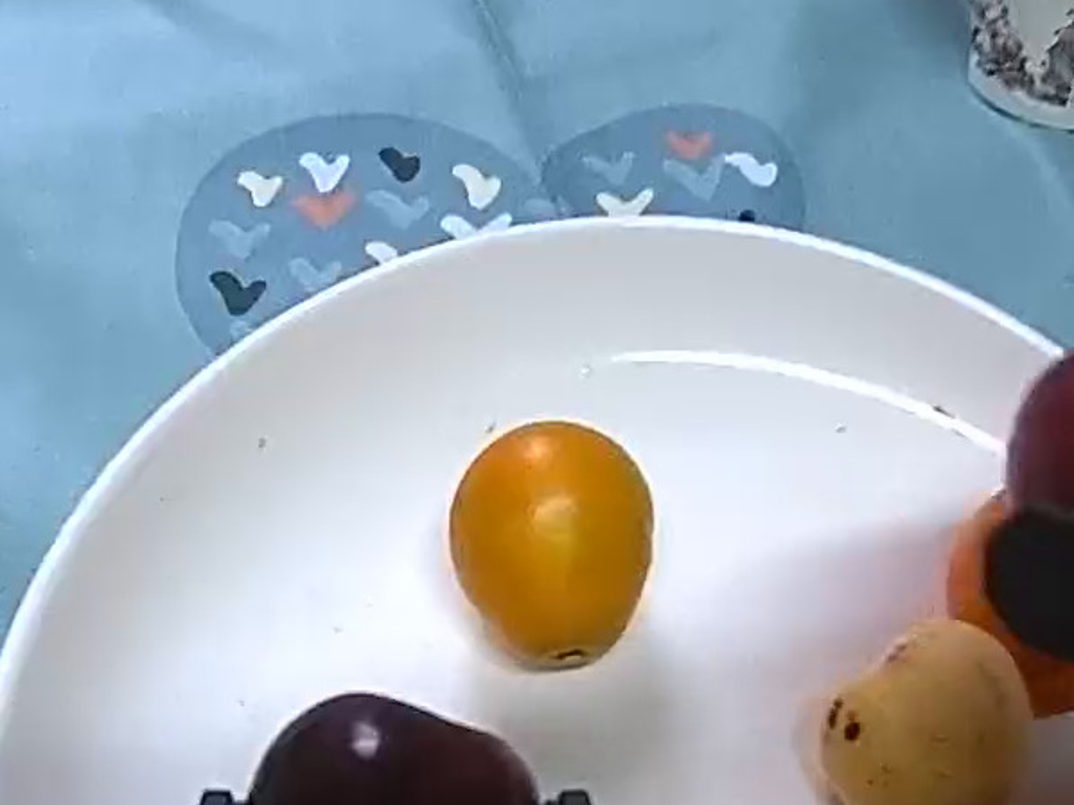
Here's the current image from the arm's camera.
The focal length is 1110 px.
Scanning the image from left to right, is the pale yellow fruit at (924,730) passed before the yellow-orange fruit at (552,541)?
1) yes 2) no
2)
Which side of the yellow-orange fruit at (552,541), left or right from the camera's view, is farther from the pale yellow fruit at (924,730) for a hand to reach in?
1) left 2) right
1)
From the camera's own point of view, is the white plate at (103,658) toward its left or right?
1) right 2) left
2)
